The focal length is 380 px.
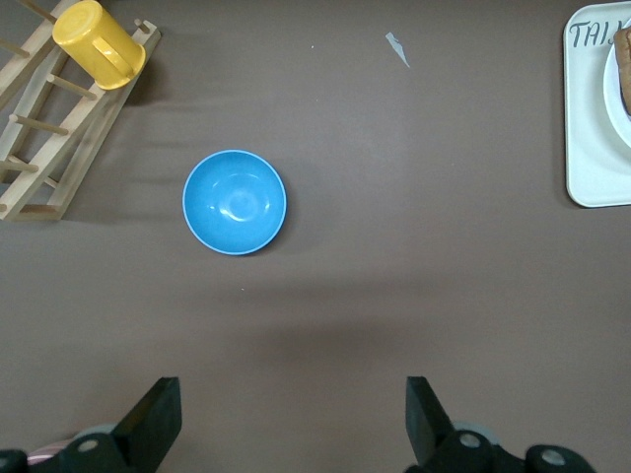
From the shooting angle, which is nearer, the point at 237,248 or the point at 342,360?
the point at 237,248

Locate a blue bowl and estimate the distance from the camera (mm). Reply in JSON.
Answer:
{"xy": [236, 201], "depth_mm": 536}

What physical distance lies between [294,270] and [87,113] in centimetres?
34.3

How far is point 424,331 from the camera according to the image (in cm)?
55.3

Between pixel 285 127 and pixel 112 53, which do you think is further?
pixel 285 127

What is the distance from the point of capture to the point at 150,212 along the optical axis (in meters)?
0.548

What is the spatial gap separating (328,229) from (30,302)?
459mm

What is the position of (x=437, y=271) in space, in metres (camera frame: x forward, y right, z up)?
(0.545, 0.169, -0.044)

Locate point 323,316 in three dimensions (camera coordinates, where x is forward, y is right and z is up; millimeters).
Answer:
(555, 7, -110)

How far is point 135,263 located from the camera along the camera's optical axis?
55.5cm

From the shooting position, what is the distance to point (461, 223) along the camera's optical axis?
0.538m

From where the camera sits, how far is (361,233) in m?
0.543

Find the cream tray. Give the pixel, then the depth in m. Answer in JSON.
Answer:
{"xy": [592, 148], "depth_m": 0.521}

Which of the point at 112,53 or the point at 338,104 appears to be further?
the point at 338,104

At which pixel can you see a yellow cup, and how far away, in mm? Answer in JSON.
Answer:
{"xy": [97, 43], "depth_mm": 433}

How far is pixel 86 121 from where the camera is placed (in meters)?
0.500

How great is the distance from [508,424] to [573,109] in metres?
0.459

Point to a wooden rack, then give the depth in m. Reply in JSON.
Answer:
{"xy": [57, 147], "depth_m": 0.488}

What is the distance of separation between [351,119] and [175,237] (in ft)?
0.987

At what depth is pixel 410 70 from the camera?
521 mm

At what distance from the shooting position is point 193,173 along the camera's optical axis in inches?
19.45
